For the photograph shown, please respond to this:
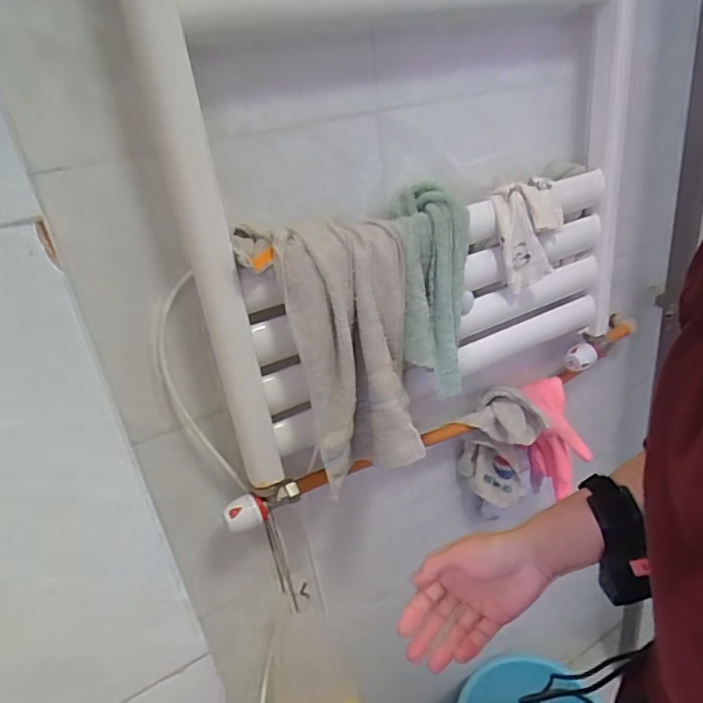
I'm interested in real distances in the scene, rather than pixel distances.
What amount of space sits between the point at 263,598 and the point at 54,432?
63.5 cm

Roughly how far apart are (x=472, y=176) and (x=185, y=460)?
1.766 feet

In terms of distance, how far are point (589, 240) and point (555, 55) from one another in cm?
26.3

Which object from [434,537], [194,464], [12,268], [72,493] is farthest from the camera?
[434,537]

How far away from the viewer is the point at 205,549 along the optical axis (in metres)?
0.726

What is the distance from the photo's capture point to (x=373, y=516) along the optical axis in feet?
2.847

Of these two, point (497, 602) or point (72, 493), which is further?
point (497, 602)

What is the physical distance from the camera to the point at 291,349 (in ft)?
2.103

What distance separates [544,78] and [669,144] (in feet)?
0.971

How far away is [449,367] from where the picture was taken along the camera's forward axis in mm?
673

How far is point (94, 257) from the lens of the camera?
0.556m

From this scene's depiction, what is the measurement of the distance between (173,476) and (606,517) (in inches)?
19.10

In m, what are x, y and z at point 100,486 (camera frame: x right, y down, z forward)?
(-0.135, 0.073, 0.295)

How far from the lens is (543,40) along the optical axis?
720 millimetres

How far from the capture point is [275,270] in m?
0.564

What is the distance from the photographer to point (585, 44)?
0.738 m

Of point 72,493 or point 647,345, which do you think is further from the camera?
point 647,345

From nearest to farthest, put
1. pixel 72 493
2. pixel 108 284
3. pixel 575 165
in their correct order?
pixel 72 493, pixel 108 284, pixel 575 165

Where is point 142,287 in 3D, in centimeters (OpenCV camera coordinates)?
(-22.4, -6.9, 58.5)

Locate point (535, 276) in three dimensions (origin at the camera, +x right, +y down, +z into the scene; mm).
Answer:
(250, -102, 744)

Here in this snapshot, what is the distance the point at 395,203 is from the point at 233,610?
2.008 ft

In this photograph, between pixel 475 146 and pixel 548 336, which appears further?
pixel 548 336

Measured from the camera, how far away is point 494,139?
0.756m
